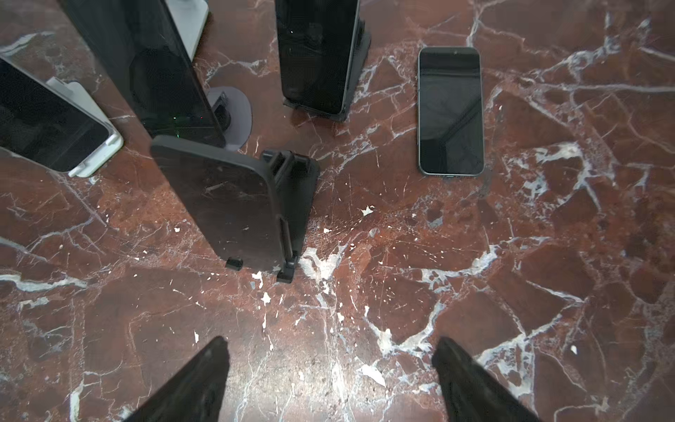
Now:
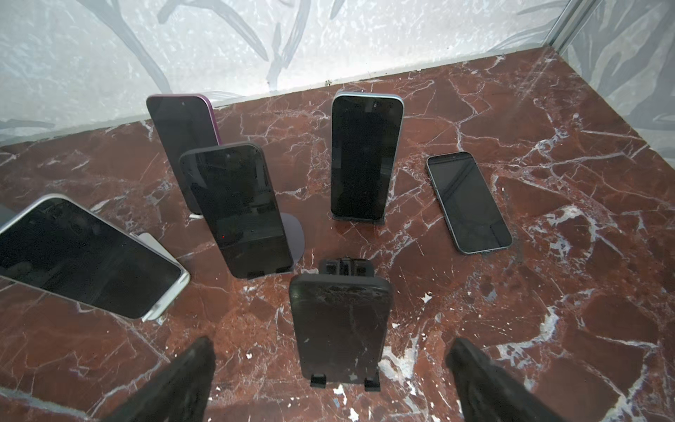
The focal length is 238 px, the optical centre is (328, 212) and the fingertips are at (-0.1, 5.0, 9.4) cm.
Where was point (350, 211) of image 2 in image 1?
[304, 99]
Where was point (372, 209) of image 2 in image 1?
[330, 101]
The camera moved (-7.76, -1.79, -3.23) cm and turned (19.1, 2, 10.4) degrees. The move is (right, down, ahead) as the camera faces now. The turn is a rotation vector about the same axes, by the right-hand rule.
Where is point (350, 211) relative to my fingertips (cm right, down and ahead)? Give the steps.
Match in image 1: (304, 99)
Lens distortion: small
Corrected for the turn = (304, 99) rotated by (-19.1, -2, -10.4) degrees = (287, 191)
Disparity in x = 287 - 350 = -63 px
Pixels from centre = 287 - 328 = -41 px
Depth = (focal length * move right - pixels from centre * move ahead) / disparity = (238 * (-7.76) - (-41) * (-3.23)) / (-63) = (-1846.88 - 132.43) / (-63) = -1979.31 / (-63) = 31.4 cm
Right of the camera = (x - centre x) * depth / focal length = (350 - 328) * 31.4 / 238 = 2.9 cm
Down from the camera = (y - centre y) * depth / focal length = (211 - 212) * 31.4 / 238 = -0.1 cm
From the fingertips = (right, down, depth) - fingertips = (2.9, -0.1, 31.4) - (-0.1, 5.0, 9.4) = (3.0, -5.1, 22.0) cm
Is that point where the fingertips would close? no
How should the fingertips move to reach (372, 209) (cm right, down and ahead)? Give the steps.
Match in image 1: (330, 101)
Lens distortion: small
Corrected for the turn = (330, 101) rotated by (-19.1, -2, -10.4) degrees = (310, 189)
Disparity in x = 310 - 372 = -62 px
Pixels from centre = 310 - 328 = -18 px
Depth = (focal length * move right - pixels from centre * move ahead) / disparity = (238 * (-7.76) - (-18) * (-3.23)) / (-62) = (-1846.88 - 58.14) / (-62) = -1905.02 / (-62) = 30.7 cm
Right of the camera = (x - centre x) * depth / focal length = (372 - 328) * 30.7 / 238 = 5.7 cm
Down from the camera = (y - centre y) * depth / focal length = (209 - 212) * 30.7 / 238 = -0.4 cm
From the fingertips = (right, down, depth) - fingertips = (5.7, -0.4, 30.7) - (-0.1, 5.0, 9.4) = (5.8, -5.4, 21.3) cm
Is that point where the fingertips would close? no
